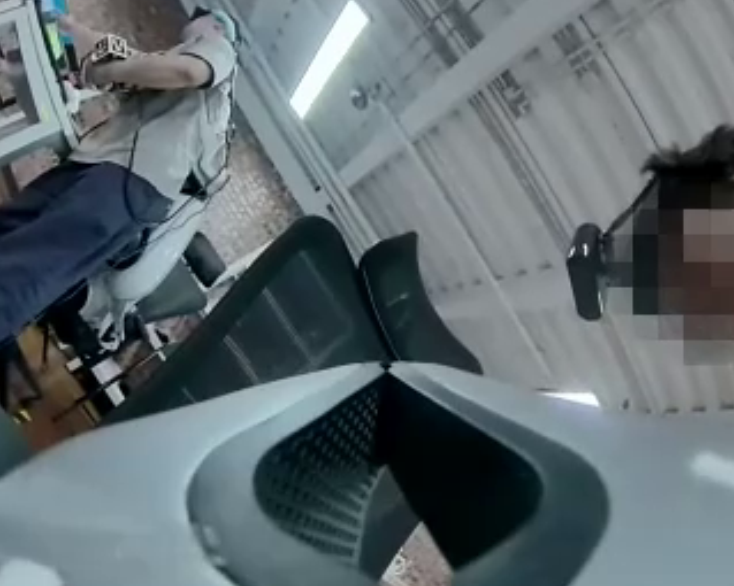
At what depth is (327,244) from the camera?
1.485ft

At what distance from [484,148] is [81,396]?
299.2 centimetres

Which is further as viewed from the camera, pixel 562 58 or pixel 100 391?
pixel 100 391

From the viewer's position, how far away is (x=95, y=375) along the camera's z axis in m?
1.889

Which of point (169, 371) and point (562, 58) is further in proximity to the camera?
point (562, 58)

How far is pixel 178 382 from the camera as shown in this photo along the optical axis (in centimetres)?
31.0

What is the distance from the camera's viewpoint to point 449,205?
8.732ft

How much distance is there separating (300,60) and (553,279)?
293.1 centimetres

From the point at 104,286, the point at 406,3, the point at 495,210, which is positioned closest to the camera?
the point at 104,286

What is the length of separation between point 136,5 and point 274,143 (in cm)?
231.6

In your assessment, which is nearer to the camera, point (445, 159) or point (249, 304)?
point (249, 304)

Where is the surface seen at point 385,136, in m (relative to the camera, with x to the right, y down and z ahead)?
(0.130, -1.090, 2.259)

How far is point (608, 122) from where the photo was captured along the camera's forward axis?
4.933 ft

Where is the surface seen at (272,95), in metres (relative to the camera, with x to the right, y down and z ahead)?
(-0.939, -1.854, 2.888)

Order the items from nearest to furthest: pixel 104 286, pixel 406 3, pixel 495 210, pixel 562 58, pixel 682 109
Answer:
1. pixel 104 286
2. pixel 682 109
3. pixel 562 58
4. pixel 406 3
5. pixel 495 210

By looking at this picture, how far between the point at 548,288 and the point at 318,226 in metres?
2.305

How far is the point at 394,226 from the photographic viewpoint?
10.859 feet

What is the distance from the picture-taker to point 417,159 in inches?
91.28

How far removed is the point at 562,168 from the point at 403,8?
1.539m

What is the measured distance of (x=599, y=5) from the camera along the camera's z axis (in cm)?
112.3

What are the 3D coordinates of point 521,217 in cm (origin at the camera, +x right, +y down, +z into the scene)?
(110.3, -50.0, 231.1)

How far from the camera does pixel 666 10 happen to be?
3.091ft

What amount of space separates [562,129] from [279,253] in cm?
201.9
